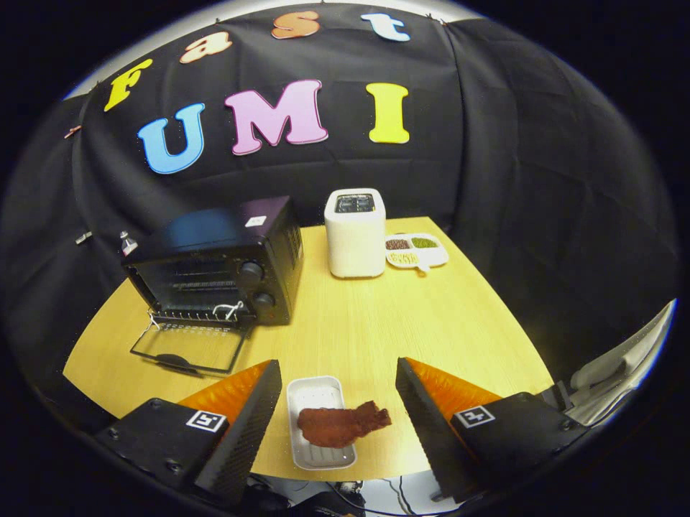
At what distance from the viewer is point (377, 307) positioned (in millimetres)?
420

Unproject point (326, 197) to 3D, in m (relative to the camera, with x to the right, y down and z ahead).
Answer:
(-0.067, -0.261, 0.853)

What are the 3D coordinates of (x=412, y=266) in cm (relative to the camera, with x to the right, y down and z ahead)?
(15.0, 1.8, 50.4)

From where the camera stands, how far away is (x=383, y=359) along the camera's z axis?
0.319 m

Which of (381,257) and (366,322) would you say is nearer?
(366,322)

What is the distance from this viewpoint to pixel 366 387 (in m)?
0.278

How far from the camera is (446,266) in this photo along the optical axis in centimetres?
51.1

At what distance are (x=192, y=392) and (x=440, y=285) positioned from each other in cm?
51.8

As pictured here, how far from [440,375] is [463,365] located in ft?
0.802

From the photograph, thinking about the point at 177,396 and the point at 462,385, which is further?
the point at 177,396

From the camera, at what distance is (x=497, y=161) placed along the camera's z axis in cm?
69.4

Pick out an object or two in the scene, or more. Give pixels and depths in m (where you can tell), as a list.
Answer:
- small white tray (316, 396): 0.240 m
- wire rack (195, 313)
- white divided dish (417, 250): 0.547 m
- wooden table (371, 324): 0.386 m
- white pop-up toaster (356, 233): 0.443 m
- black toaster oven (223, 262)

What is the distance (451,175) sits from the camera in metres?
0.873

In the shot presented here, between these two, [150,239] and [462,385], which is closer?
[462,385]

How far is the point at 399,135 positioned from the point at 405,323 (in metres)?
0.765

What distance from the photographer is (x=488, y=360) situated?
0.283 meters

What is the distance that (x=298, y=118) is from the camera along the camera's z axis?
0.673m

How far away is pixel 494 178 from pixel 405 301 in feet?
2.423
